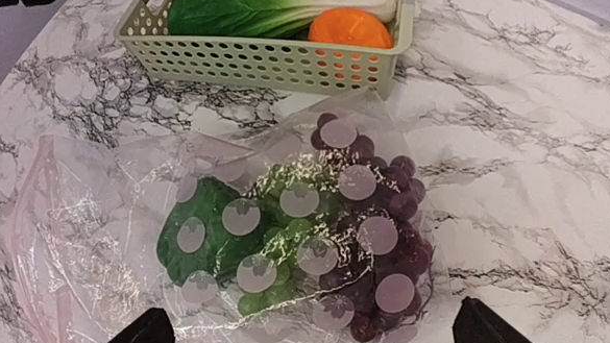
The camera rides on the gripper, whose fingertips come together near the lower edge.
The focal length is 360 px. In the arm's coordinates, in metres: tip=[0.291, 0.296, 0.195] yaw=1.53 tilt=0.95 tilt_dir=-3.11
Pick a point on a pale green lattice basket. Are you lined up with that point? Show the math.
Pale green lattice basket: pixel (278, 64)
Where the gripper would land if lowered straight down: (333, 324)
Offset right in the image ≈ -0.042 m
Offset up in the image ≈ 0.218 m
Image right, in the arm's axes = (cos(yaw), sin(yaw)) = (cos(1.53), sin(1.53)) = (0.041, 0.999)
Image up, in the arm's axes = (-sin(yaw), cos(yaw)) = (-0.999, 0.041)
Move = offset right · image right + offset up · image up = -0.042 · (0.041, 0.999) + 0.218 · (-0.999, 0.041) = (-0.220, -0.033) m
New position = tip + move = (0.291, 0.296) + (-0.220, -0.033) = (0.071, 0.263) m
Length of the move = √((-0.220)² + (-0.033)²) = 0.222 m
Lined up (within 0.02 m)? 0.222 ≥ 0.02, so no
